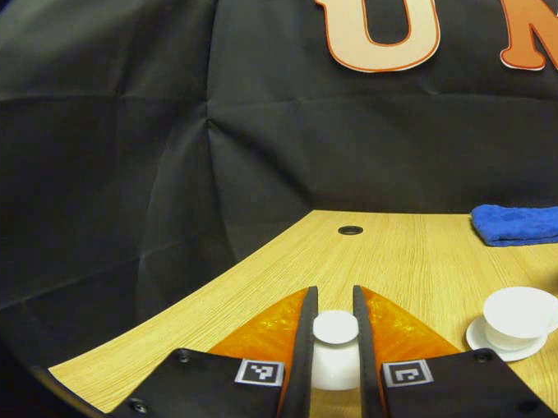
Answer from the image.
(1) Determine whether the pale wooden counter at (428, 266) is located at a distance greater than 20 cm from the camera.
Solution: Yes.
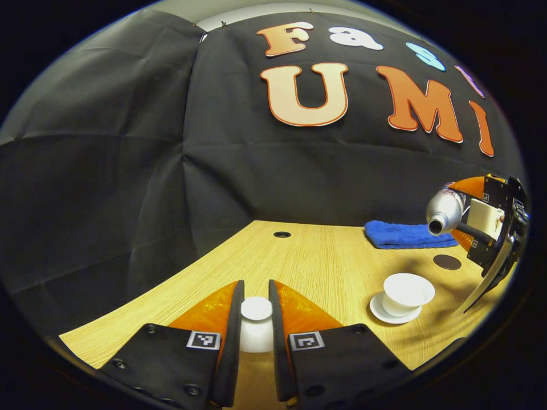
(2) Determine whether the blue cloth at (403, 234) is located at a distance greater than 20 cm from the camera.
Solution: Yes.
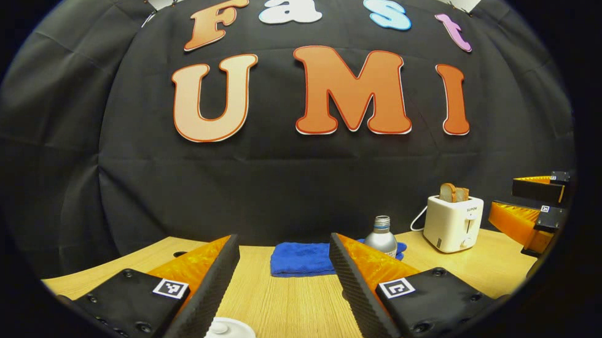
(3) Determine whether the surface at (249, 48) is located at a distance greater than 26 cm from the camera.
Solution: Yes.
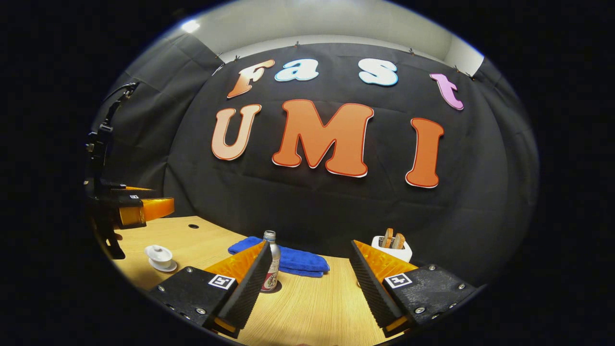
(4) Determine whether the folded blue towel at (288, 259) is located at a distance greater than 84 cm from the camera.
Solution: No.
